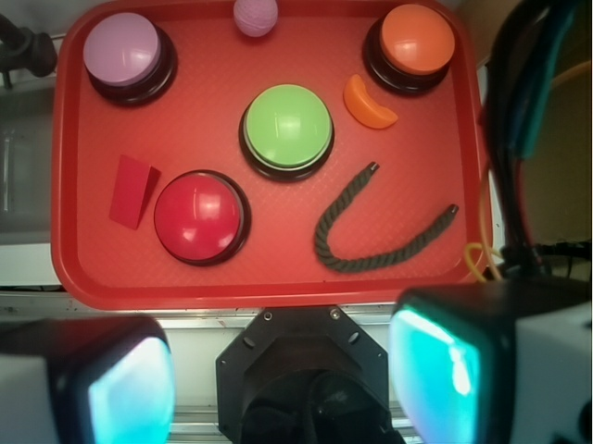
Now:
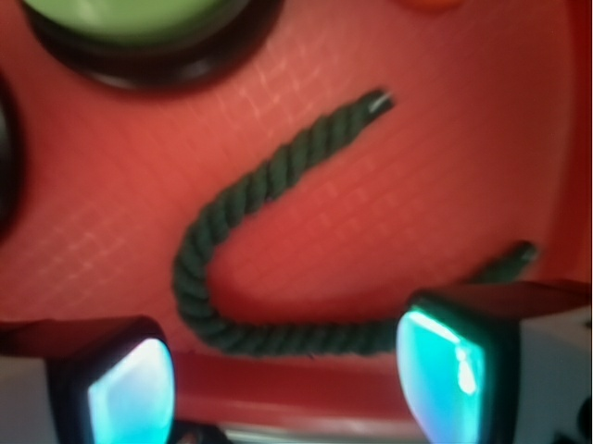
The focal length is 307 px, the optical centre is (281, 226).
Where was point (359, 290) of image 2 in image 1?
[386, 239]
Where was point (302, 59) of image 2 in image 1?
[343, 158]
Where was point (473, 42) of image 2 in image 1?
[404, 134]
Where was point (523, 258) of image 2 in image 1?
[453, 211]
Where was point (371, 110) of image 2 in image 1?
[372, 169]
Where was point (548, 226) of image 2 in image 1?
[462, 196]
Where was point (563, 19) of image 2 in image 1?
[445, 109]
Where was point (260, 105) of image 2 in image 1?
[332, 177]
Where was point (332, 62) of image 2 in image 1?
[353, 156]
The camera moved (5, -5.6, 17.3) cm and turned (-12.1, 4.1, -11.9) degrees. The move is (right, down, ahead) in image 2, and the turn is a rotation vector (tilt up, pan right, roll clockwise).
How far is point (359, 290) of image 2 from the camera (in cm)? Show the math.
Match in image 1: (386, 239)
Lens distortion: small
With the camera's turn undone = (386, 239) rotated by (12.1, -4.1, 11.9) degrees = (364, 194)
Parallax in y = 194 - 290 = -96 px
Pixels from centre = 194 - 226 = -32 px
Depth = (focal length * move down - pixels from centre * move ahead) / parallax = (307 * (-5.6) - (-32) * 17.3) / (-96) = (-1719.2 - (-553.6)) / (-96) = -1165.6 / (-96) = 12.1 cm
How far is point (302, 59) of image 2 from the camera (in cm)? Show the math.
Match in image 1: (343, 158)
Lens distortion: small
With the camera's turn undone = (343, 158) rotated by (12.1, -4.1, 11.9) degrees = (344, 101)
Parallax in x = 344 - 302 = 42 px
Pixels from centre = 344 - 281 = 63 px
Depth = (focal length * move right - pixels from centre * move ahead) / parallax = (307 * 5 - 63 * 17.3) / 42 = (1535 - 1089.9) / 42 = 445.1 / 42 = 10.6 cm
